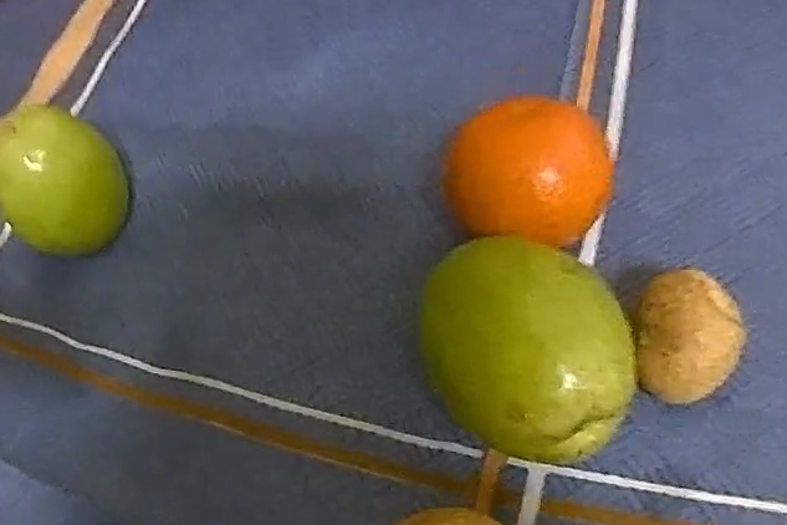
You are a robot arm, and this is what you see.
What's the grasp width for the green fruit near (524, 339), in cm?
That'd be about 3.9 cm.
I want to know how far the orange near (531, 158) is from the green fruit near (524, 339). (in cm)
Straight line: 4.6 cm.
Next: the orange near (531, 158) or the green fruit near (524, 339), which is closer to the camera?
Closer: the green fruit
